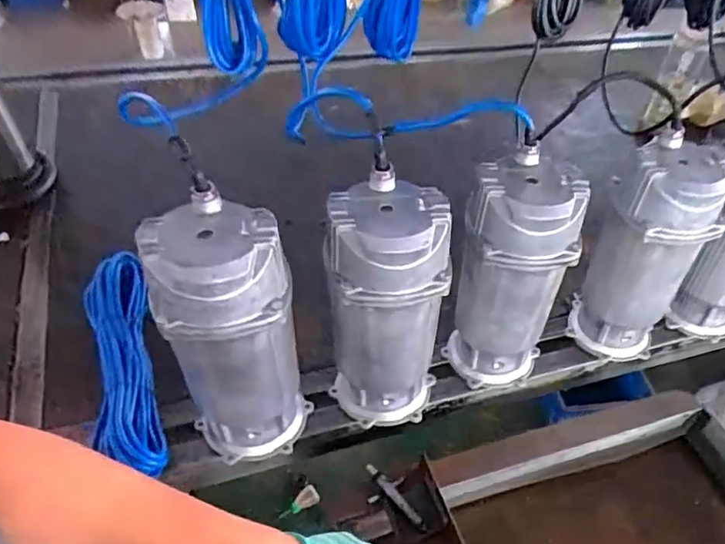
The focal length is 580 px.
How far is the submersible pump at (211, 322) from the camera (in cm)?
63.1
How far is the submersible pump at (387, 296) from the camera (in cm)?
68.3
